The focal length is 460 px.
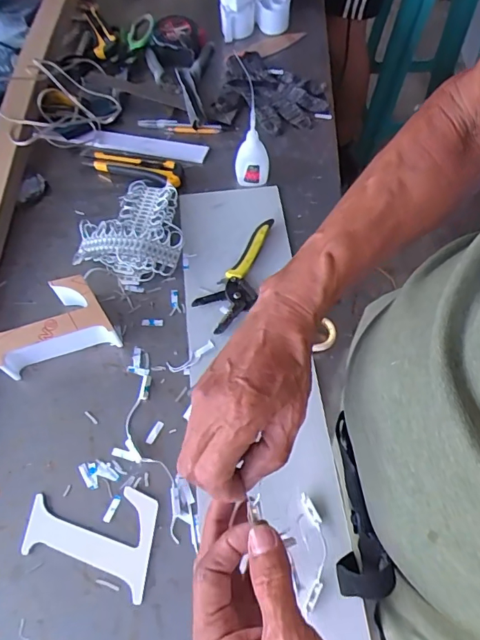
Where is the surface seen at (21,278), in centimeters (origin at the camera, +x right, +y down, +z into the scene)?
(-27.7, -5.3, 58.4)

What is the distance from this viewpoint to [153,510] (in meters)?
0.448

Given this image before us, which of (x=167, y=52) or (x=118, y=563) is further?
(x=167, y=52)

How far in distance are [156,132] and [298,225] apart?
27.2cm

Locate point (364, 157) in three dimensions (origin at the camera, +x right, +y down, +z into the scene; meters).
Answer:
(0.447, -0.583, 1.661)

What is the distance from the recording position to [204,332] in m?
0.538

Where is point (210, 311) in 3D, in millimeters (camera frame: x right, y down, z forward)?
(-35, -10, 550)

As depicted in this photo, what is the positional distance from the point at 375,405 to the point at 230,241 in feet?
1.166

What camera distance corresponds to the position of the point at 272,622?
250 mm

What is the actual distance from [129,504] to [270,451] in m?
0.216

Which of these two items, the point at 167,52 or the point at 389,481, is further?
the point at 167,52

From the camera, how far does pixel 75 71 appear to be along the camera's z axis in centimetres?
73.4

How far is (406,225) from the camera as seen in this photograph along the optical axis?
357 mm

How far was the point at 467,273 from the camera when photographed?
275 mm

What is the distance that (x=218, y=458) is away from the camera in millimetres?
278

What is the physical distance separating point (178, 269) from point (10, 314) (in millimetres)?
211

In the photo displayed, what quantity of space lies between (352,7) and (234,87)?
0.651 m

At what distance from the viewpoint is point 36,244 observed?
606mm

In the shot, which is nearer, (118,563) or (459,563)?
(459,563)

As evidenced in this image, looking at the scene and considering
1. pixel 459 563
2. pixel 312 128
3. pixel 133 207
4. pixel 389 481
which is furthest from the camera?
pixel 312 128

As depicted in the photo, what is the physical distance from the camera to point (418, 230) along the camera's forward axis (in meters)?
0.365

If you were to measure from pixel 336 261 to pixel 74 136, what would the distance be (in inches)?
20.73

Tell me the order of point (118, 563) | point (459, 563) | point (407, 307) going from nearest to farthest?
point (459, 563), point (407, 307), point (118, 563)
